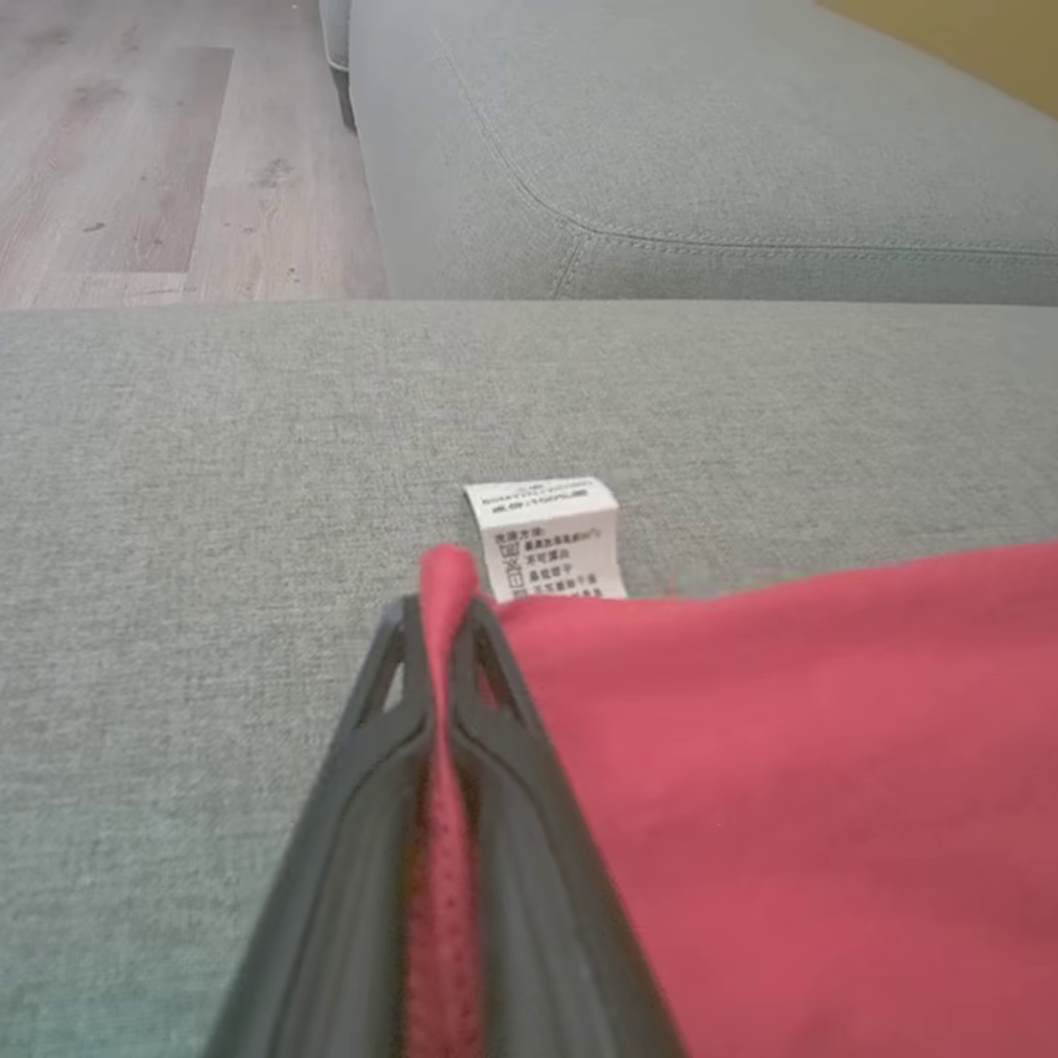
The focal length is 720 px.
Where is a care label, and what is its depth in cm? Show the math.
Pixel: (545, 535)
Edge pixels: (481, 545), (616, 536)
Span in pixels = √((616 − 481)² + (545 − 536)²) = 135 px
Real span ≈ 2.7 cm
Depth = focal length × real span / span in pixels = 720 × 2.7 / 135 = 14.4 cm
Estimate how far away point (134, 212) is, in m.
1.068
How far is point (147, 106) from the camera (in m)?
1.399
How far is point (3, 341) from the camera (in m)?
0.196
